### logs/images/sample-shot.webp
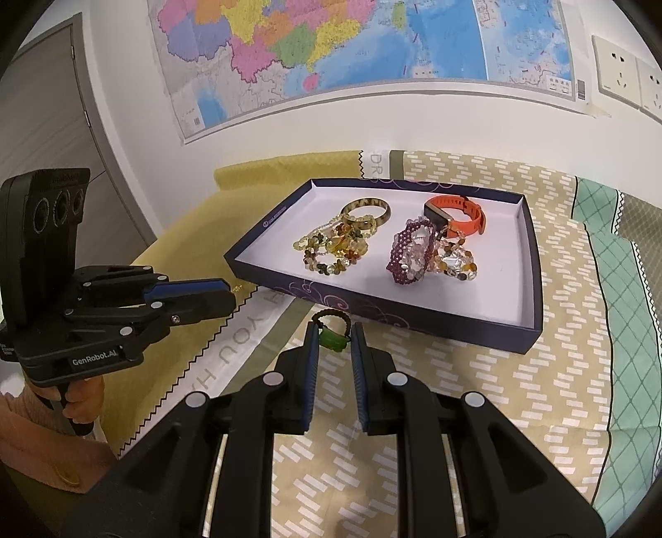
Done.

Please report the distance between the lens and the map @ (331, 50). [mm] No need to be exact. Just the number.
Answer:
291
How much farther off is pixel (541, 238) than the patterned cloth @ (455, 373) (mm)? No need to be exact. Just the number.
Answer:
63
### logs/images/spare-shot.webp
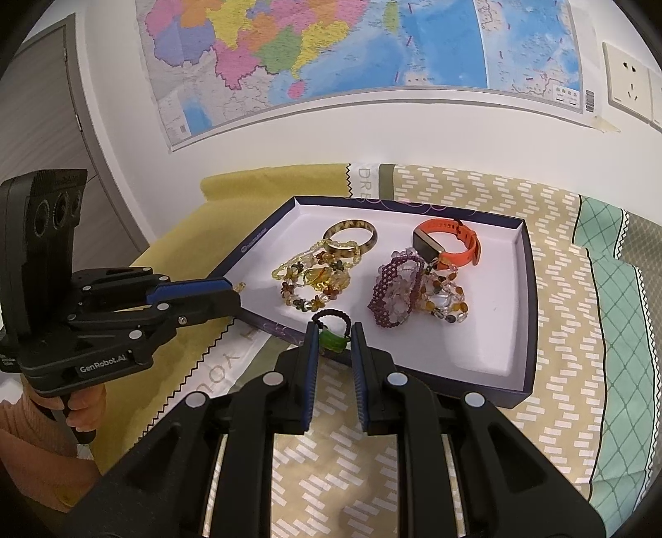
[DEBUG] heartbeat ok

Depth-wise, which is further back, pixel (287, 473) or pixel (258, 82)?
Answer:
pixel (258, 82)
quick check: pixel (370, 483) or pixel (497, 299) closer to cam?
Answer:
pixel (370, 483)
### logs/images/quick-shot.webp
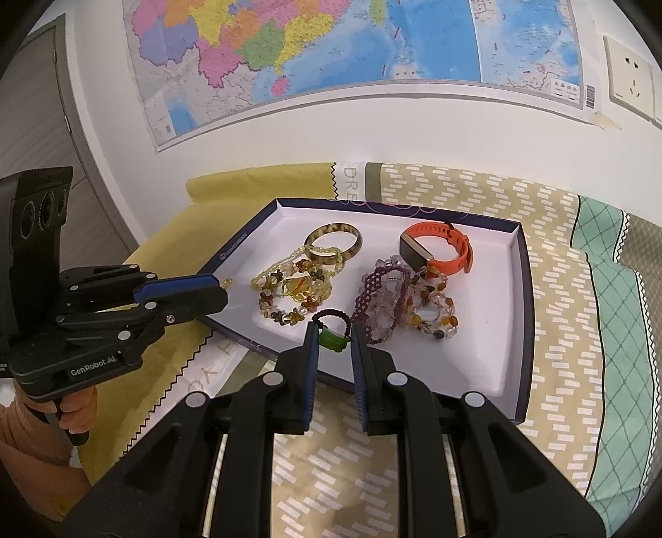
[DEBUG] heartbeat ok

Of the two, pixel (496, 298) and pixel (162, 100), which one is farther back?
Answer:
pixel (162, 100)
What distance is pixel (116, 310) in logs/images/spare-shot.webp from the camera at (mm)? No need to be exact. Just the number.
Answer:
128
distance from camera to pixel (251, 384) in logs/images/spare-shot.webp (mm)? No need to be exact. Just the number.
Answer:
74
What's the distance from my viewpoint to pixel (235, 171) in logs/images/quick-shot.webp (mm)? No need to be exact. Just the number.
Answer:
452
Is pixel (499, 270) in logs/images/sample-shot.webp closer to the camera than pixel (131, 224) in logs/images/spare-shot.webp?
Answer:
Yes.
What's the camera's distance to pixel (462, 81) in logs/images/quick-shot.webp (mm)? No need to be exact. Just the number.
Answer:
203
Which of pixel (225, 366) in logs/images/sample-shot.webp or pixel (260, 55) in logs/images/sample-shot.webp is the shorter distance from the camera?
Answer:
pixel (225, 366) in logs/images/sample-shot.webp
